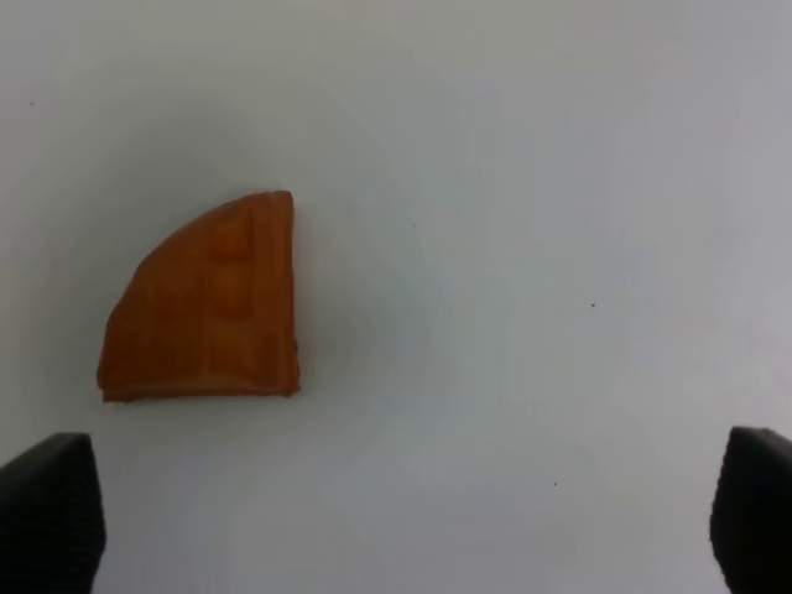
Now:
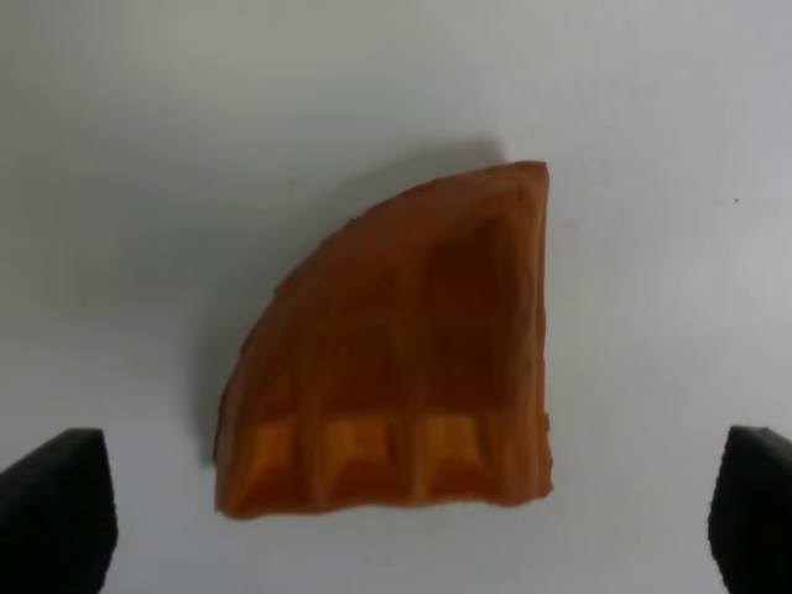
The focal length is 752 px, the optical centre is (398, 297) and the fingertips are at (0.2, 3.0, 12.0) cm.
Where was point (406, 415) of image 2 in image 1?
[200, 324]
